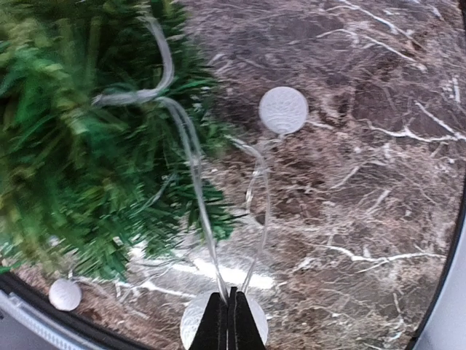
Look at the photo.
<question>narrower than 10 cm, the white woven ball at (284,109)?</question>
<answer>Yes</answer>
<question>Could you estimate how far the white woven ball at (284,109) is from the camera, in centimetres?</question>
<answer>27.8 cm</answer>
<question>how far away is the white woven ball at (284,109) from the smaller white ball at (65,294)
Use centimetres.</question>
<answer>39.7 cm</answer>
